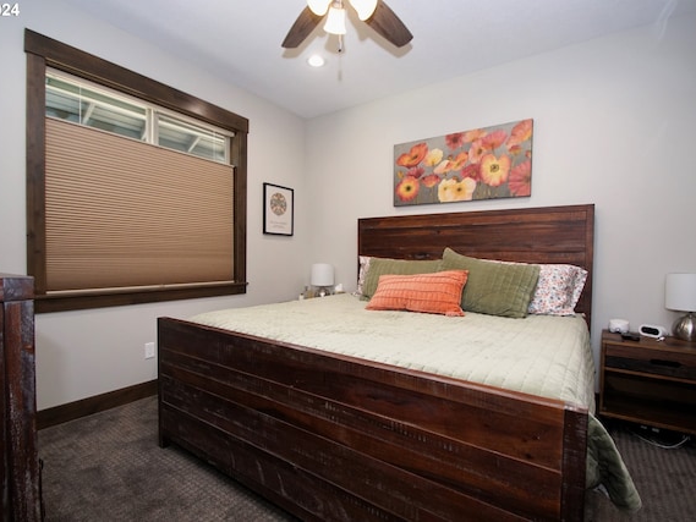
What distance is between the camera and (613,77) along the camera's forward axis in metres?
2.26

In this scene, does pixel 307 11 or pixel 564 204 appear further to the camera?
pixel 564 204

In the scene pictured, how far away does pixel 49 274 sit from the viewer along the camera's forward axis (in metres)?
2.10

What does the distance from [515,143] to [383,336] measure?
2.08m

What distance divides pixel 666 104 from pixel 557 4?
0.99 metres

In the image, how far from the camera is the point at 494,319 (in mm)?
1936

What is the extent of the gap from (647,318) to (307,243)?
3.11 metres

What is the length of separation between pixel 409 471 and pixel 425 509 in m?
0.11

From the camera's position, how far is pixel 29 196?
6.51 ft

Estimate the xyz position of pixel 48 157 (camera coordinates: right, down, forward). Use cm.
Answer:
(-187, -65, 207)

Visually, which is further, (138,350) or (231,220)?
(231,220)

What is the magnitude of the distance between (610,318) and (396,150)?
223 centimetres

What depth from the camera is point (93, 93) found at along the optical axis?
7.62 ft

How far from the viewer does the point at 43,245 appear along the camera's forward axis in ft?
6.73

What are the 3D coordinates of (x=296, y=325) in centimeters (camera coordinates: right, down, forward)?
(-26, 33, 166)

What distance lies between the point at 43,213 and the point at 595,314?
12.3 feet

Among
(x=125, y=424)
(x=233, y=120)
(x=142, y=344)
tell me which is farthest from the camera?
(x=233, y=120)

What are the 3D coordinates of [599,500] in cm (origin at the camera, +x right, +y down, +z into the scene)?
(114, 108, 144)

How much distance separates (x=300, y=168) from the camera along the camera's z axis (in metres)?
3.82

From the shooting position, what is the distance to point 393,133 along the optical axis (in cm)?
323

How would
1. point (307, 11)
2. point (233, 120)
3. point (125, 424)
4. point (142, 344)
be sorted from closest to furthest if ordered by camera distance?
point (307, 11)
point (125, 424)
point (142, 344)
point (233, 120)

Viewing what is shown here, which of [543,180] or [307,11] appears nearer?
[307,11]

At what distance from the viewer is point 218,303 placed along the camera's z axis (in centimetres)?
304
